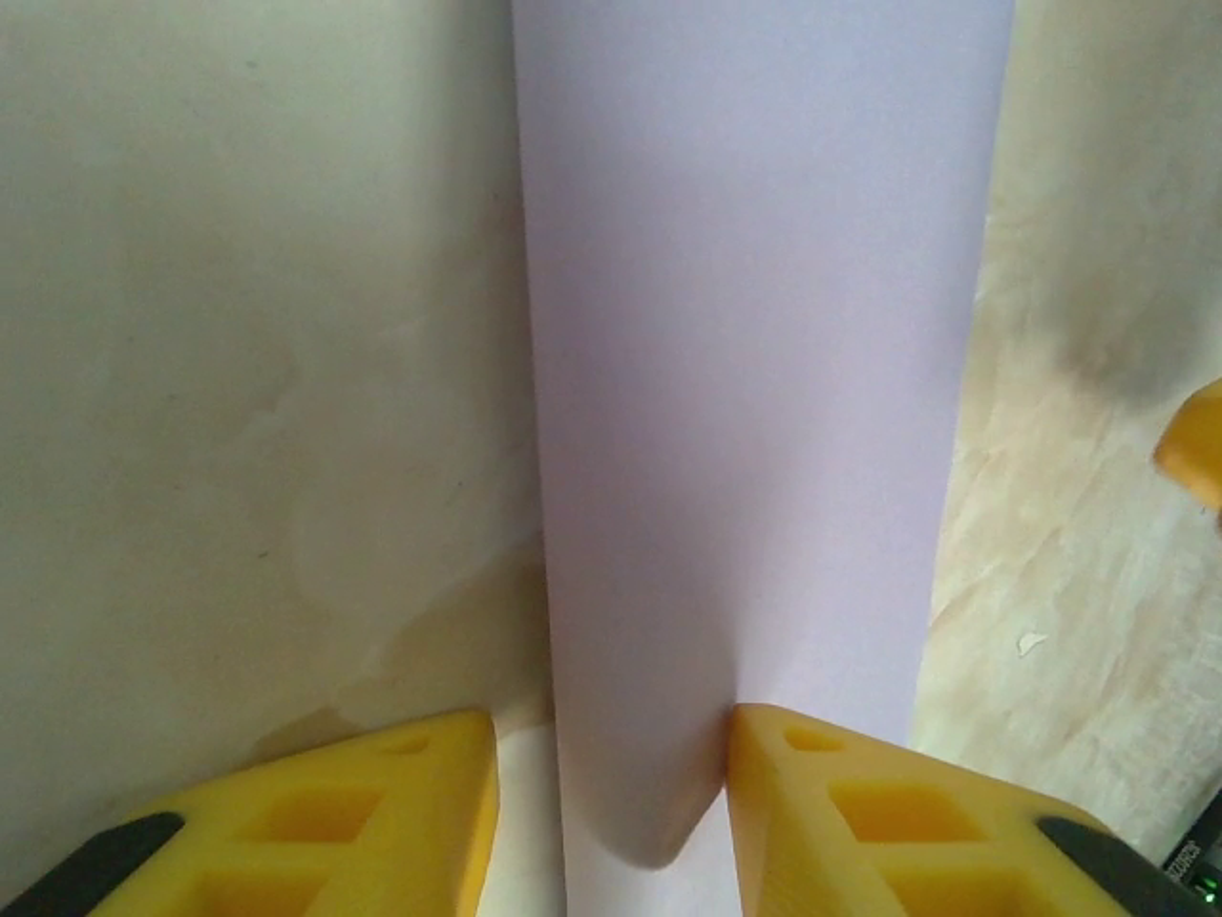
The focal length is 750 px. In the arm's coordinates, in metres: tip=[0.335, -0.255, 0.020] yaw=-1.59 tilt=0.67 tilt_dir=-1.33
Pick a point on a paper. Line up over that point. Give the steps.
Paper: at (757, 176)
Where the gripper would land: (602, 737)
Gap right in the image ≈ 0.020 m
Gap up in the image ≈ 0.066 m
Image right, in the arm's axes = (cos(yaw), sin(yaw)) = (cos(-1.59), sin(-1.59)) = (-0.019, -1.000)
Image up, in the arm's axes = (-sin(yaw), cos(yaw)) = (1.000, -0.019)
Move = gap right × image right + gap up × image up = 0.020 × (-0.019, -1.000) + 0.066 × (1.000, -0.019) = (0.066, -0.021) m
Goal = tip + move = (0.335, -0.255) + (0.066, -0.021) = (0.401, -0.276) m
Distance to move = √(0.066² + (-0.021)²) = 0.069 m
Lined up before moving (within 0.02 m)? 0.069 ≥ 0.02, so no
